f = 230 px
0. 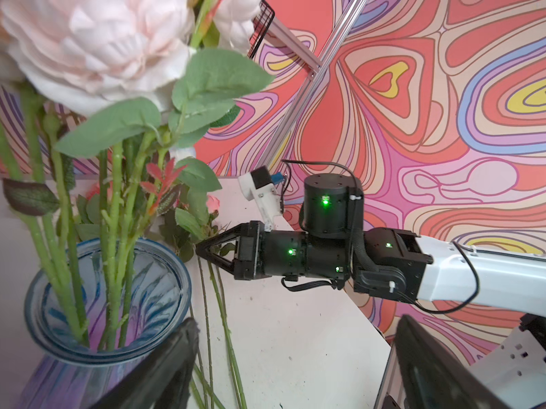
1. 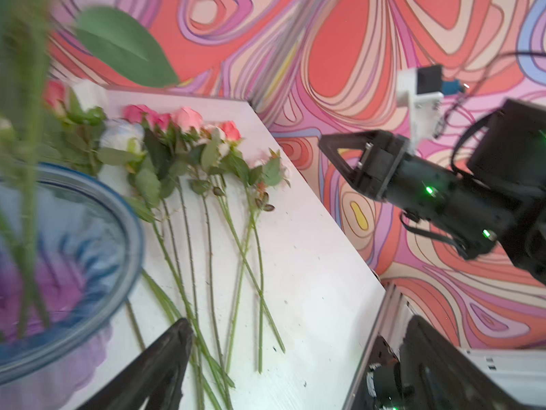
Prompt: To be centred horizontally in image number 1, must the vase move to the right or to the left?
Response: right

